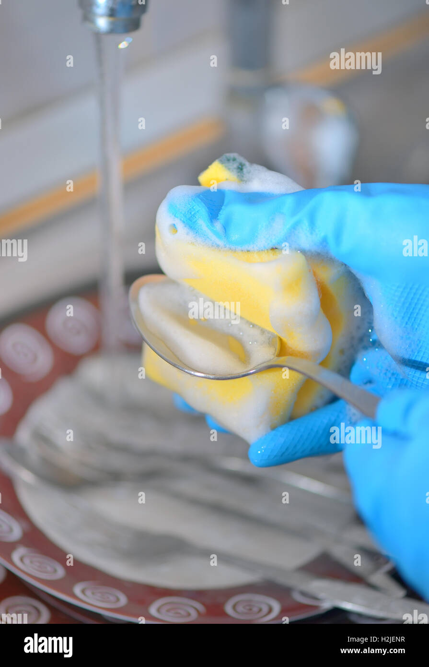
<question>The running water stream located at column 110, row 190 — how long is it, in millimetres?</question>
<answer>Maybe 156 mm.</answer>
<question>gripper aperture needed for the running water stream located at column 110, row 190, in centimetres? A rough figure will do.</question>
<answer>Somewhere near 1 cm.</answer>
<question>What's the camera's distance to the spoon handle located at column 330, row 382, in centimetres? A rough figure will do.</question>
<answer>38 cm.</answer>
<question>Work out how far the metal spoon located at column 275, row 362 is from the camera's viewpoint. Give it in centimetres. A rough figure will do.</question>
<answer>Around 40 cm.</answer>
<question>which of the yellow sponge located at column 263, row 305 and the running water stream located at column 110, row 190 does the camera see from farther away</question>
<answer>The running water stream is the more distant one.</answer>
